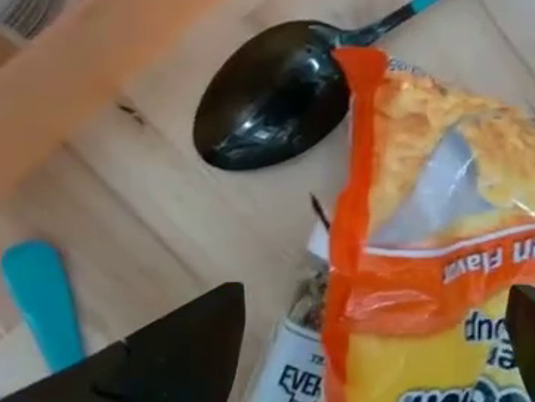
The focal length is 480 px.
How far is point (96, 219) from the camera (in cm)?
17.4
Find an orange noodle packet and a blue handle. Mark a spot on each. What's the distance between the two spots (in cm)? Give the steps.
Orange noodle packet: at (495, 203), depth ≈ 13.5 cm
Blue handle: at (31, 263), depth ≈ 17.0 cm
Difference across the image ≈ 15.3 cm
Depth difference = 17.0 − 13.5 = 3.5 cm
Straight-line distance = √(difference across the image² + depth difference²) = √(15.3² + 3.5²) = 15.7 cm
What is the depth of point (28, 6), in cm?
12.8
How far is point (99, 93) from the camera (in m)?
0.172
